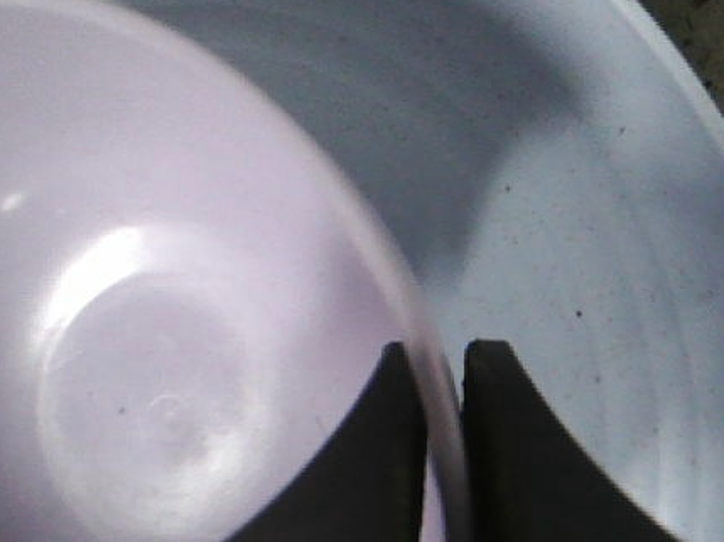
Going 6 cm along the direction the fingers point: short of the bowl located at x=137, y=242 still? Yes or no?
no
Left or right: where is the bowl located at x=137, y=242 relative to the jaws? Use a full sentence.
In the photo, the bowl located at x=137, y=242 is found to the left of the gripper.
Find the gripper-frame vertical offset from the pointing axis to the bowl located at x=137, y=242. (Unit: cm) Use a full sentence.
Measured in the wrist cam image, the bowl located at x=137, y=242's vertical distance from the end effector's aim line is 0.7 cm up.
